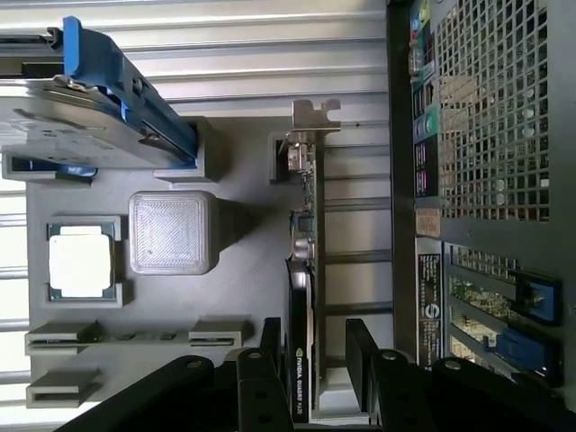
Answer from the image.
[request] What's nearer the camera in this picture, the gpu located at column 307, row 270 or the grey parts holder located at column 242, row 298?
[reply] gpu
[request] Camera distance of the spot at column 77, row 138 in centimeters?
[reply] 16.4
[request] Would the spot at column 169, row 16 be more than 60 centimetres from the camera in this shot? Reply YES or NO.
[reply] NO
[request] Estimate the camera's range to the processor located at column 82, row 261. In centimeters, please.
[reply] 24.3
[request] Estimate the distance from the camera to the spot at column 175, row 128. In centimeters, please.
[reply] 18.4
